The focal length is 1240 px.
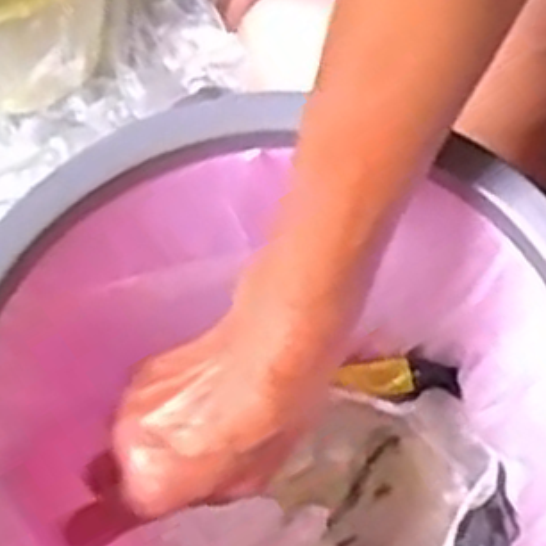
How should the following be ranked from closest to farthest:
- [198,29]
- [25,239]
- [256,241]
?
[25,239]
[256,241]
[198,29]

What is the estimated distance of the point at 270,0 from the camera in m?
0.764

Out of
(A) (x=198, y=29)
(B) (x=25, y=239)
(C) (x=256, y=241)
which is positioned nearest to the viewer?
(B) (x=25, y=239)

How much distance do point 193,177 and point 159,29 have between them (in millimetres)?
248

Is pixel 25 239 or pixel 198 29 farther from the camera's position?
pixel 198 29

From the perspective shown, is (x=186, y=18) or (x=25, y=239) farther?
(x=186, y=18)

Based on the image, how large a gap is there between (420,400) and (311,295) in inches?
8.29

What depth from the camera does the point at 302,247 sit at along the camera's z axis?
45.9cm

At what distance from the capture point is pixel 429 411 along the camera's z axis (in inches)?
25.70

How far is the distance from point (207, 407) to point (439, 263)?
120 mm

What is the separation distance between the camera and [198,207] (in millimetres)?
521

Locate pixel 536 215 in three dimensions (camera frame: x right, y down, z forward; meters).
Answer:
(0.100, -0.022, 0.470)

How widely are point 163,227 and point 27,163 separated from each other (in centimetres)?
24.5

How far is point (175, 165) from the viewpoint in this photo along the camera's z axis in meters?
0.505

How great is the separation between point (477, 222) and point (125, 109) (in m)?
0.291

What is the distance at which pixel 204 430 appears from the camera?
505 millimetres

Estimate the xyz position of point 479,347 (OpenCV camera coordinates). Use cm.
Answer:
(9.3, 3.4, 56.1)

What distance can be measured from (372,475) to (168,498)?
0.217 metres

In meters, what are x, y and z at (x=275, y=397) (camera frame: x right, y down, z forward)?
(0.001, 0.049, 0.493)

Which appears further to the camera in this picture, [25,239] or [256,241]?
[256,241]

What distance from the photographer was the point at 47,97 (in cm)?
76.5

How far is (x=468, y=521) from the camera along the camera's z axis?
584 millimetres

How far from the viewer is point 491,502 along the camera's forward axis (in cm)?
60.0
